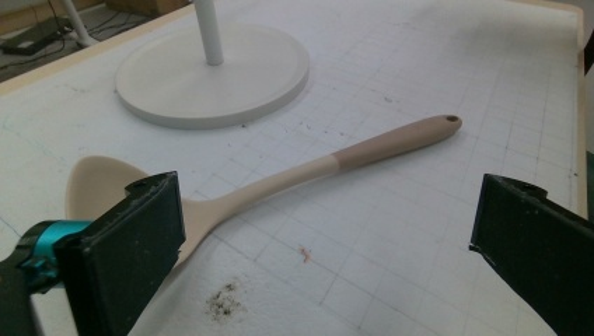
The photo places the spot at column 66, row 76 at a depth of thirty-four centimetres.
Measured point to point, the spot at column 67, row 41 and the spot at column 66, row 76 are one hundred ninety centimetres apart.
Looking through the camera, the spot at column 67, row 41 is about one hundred seventy-seven centimetres away.
The extra depth of the spot at column 530, row 90 over the spot at column 112, row 191 is fourteen centimetres.
The photo places the spot at column 359, row 205 at a depth of twenty-two centimetres.
As for the spot at column 132, row 308 and the spot at column 248, row 273, the farther away is the spot at column 248, row 273.
